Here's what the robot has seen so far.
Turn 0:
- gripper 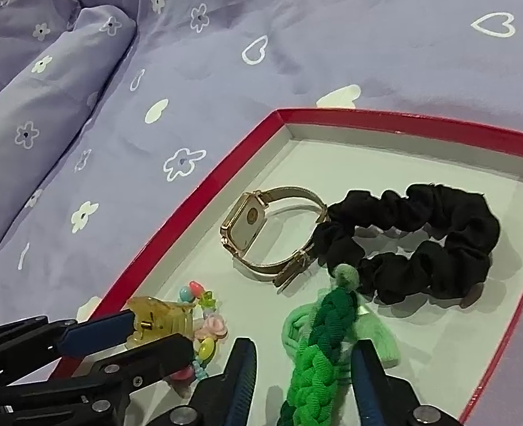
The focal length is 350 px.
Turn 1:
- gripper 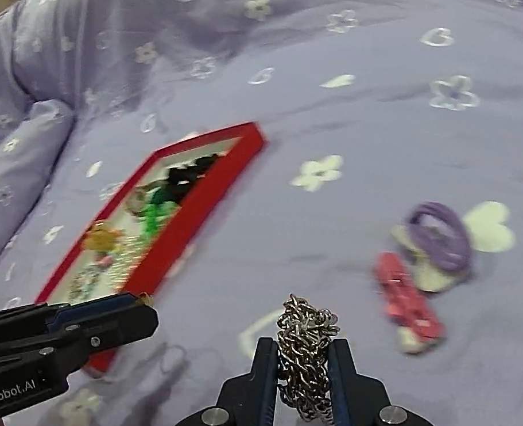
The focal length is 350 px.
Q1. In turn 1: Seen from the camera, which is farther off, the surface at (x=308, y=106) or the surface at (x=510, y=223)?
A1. the surface at (x=308, y=106)

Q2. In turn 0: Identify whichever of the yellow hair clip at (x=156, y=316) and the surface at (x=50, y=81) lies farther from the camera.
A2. the surface at (x=50, y=81)

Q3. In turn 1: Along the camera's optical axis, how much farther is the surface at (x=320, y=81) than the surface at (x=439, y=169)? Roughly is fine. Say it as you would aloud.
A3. eighteen centimetres

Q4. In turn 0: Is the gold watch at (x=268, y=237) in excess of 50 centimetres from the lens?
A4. no

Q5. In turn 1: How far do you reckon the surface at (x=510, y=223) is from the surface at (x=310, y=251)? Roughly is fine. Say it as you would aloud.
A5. thirteen centimetres

